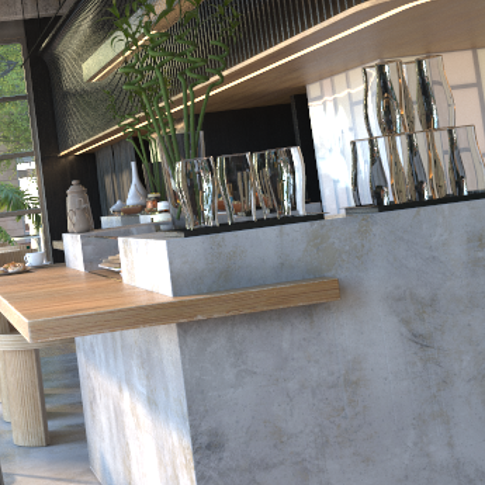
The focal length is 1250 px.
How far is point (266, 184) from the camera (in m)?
3.526
